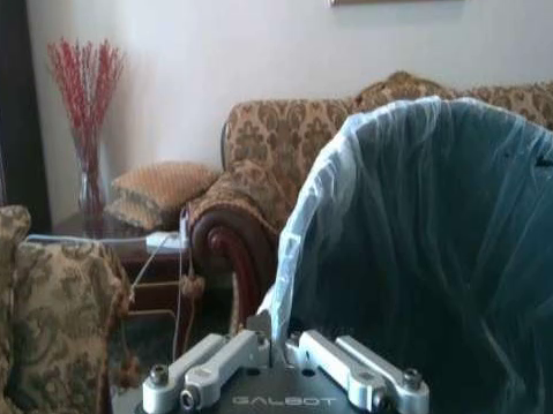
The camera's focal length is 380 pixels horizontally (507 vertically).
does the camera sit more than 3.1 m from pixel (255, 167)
no
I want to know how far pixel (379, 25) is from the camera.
2.29 m
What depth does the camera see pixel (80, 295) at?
0.91 m
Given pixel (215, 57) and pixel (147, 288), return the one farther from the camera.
pixel (215, 57)
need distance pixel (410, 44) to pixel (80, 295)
2.13 m
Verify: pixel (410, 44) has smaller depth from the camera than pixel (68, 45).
no
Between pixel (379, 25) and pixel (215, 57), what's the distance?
1.00 m
